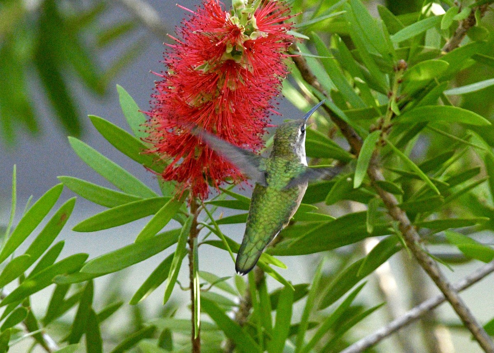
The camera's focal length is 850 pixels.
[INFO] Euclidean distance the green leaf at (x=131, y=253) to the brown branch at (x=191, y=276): 3 centimetres.
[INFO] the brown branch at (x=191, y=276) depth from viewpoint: 37 centimetres.
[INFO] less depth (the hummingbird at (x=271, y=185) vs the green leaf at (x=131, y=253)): The green leaf.
